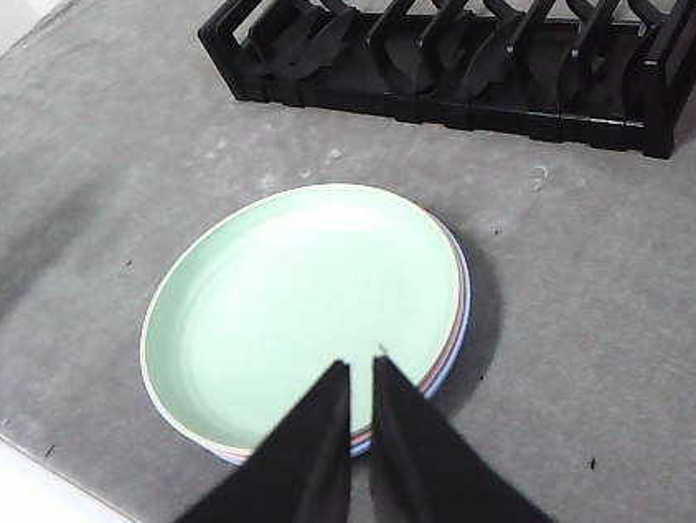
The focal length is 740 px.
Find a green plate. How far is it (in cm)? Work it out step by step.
Location: (320, 274)
Endpoints: (140, 346), (459, 285)
Size in pixels = √((459 - 140)² + (346 - 285)²) = 325 px
True size ≈ 20.3 cm
Depth = focal length · true size / size in pixels = 740 · 20.3 / 325 = 46.2 cm
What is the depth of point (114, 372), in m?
0.526
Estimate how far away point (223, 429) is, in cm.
43.6
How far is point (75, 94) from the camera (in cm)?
83.4
